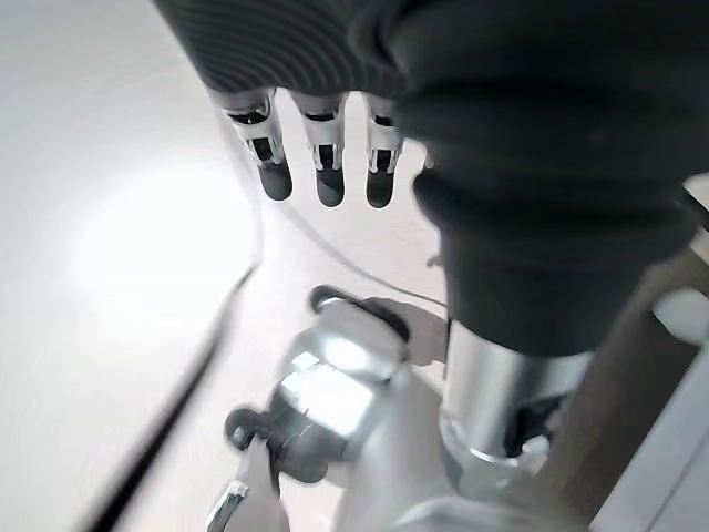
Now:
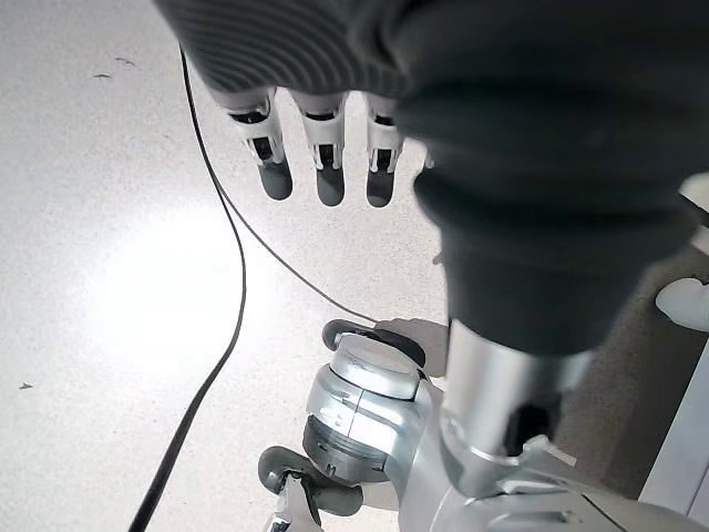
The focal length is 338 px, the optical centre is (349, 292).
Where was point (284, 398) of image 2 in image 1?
[260, 361]
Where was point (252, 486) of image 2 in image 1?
[217, 444]
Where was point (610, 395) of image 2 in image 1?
[592, 397]
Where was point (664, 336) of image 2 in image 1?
[655, 345]
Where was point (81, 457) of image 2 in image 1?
[45, 395]
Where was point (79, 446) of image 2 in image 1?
[44, 384]
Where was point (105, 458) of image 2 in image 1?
[70, 399]
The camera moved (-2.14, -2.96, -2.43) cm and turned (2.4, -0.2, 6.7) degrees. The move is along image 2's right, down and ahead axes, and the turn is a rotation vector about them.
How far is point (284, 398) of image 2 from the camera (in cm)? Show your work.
In image 1: (260, 361)
Lens distortion: small
Corrected for the turn = (260, 361) rotated by (-2.4, 0.2, -6.7) degrees = (270, 386)
Parallax in x = 270 - 284 = -14 px
Pixels from centre = 270 - 349 = -79 px
Depth = (focal length · move right - pixels from centre · move ahead) / parallax = (338 · (-2.14) - (-79) · (-2.43)) / (-14) = (-723.32 - 191.97) / (-14) = -915.29 / (-14) = 65.4 cm
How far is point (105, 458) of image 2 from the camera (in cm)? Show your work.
In image 1: (70, 399)
Lens distortion: small
Corrected for the turn = (70, 399) rotated by (-2.4, 0.2, -6.7) degrees = (83, 447)
Parallax in x = 83 - 105 = -22 px
Pixels from centre = 83 - 349 = -266 px
Depth = (focal length · move right - pixels from centre · move ahead) / parallax = (338 · (-2.14) - (-266) · (-2.43)) / (-22) = (-723.32 - 646.38) / (-22) = -1369.7 / (-22) = 62.3 cm
